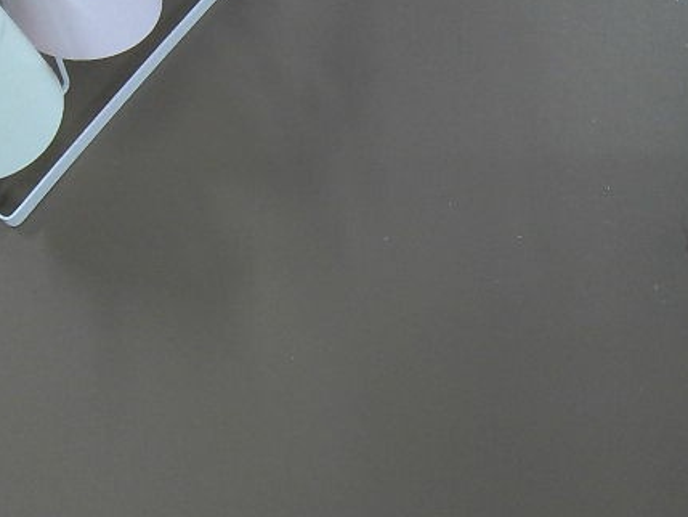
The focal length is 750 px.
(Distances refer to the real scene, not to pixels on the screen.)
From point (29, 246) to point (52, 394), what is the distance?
0.08 metres

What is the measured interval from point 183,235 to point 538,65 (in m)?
0.25

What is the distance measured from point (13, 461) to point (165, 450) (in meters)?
0.08

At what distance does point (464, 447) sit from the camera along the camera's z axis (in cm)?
42.7

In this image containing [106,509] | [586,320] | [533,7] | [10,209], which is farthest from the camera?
[533,7]

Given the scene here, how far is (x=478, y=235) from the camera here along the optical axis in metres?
0.46

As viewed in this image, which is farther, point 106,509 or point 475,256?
point 475,256

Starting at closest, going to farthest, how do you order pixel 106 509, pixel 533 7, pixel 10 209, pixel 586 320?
pixel 106 509
pixel 10 209
pixel 586 320
pixel 533 7

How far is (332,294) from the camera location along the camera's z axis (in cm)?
43.7

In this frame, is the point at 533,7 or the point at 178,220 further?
the point at 533,7

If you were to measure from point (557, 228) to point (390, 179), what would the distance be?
0.357 feet

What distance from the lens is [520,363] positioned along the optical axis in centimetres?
44.2

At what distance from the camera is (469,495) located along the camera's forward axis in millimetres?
421

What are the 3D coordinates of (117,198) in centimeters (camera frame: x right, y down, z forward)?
(-13.1, -3.5, 43.5)

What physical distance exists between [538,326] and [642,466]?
101 millimetres

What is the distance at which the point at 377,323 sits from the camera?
0.44 meters

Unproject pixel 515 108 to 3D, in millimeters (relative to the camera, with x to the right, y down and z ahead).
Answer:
(110, -96, 481)

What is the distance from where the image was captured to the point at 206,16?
1.536 ft

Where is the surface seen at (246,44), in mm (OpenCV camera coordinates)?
(-61, -134, 467)

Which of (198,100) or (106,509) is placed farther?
(198,100)

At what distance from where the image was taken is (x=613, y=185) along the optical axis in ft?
1.56

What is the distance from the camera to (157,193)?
1.438 feet

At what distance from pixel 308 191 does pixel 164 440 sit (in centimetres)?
16.5
